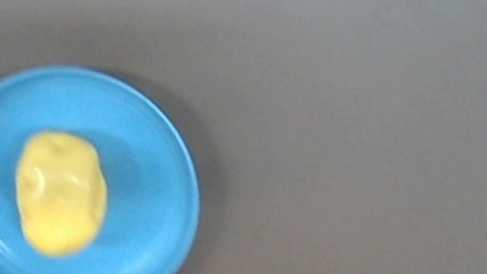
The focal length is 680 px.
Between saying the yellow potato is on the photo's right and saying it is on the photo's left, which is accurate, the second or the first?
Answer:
the second
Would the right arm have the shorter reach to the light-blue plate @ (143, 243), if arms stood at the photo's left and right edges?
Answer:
no
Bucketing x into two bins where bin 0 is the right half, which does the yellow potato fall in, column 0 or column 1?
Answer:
column 1
